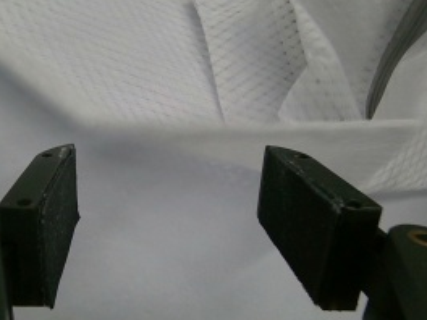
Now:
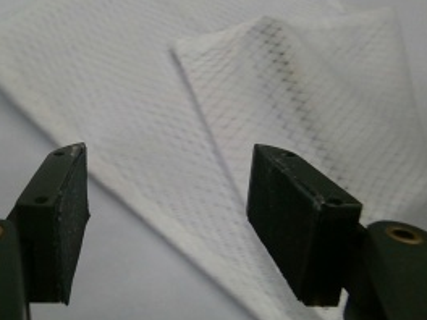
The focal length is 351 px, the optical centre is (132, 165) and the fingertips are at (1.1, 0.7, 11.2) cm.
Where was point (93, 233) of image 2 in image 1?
[81, 234]
